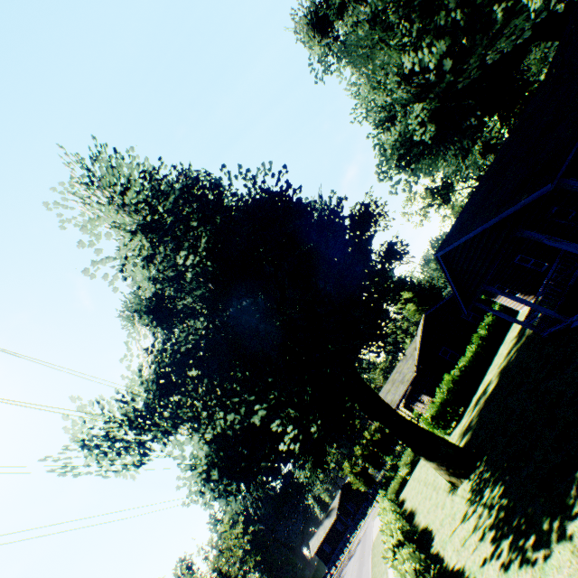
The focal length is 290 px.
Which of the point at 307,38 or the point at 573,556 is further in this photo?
the point at 307,38

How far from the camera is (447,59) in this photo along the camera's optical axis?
19.5 m

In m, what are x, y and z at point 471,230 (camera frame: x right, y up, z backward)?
(6.39, 2.04, -10.10)

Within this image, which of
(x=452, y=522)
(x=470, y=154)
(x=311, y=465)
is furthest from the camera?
(x=470, y=154)

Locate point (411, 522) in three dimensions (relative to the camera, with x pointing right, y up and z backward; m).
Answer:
(8.26, -15.75, -19.50)

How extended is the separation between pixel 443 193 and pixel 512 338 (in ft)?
122

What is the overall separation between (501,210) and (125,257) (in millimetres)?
12692

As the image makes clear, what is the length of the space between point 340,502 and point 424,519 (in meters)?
58.9

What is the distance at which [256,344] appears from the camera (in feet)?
32.0

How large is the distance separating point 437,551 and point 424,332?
21.5 m

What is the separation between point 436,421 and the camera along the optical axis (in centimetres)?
2430

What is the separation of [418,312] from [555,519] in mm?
40777

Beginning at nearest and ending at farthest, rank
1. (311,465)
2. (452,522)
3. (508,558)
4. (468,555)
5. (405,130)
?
(508,558) → (468,555) → (452,522) → (311,465) → (405,130)

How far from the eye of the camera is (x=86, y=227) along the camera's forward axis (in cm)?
958

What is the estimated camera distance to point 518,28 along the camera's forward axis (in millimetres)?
16547

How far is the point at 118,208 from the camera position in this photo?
10438 mm

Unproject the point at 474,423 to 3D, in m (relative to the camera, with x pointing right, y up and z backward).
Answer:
(11.83, -8.55, -18.42)

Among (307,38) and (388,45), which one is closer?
(388,45)

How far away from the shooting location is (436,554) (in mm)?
12258

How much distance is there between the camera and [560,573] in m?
5.77

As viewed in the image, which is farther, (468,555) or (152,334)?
(152,334)

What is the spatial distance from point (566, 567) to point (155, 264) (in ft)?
44.1

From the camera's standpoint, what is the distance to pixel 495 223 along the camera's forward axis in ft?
32.6
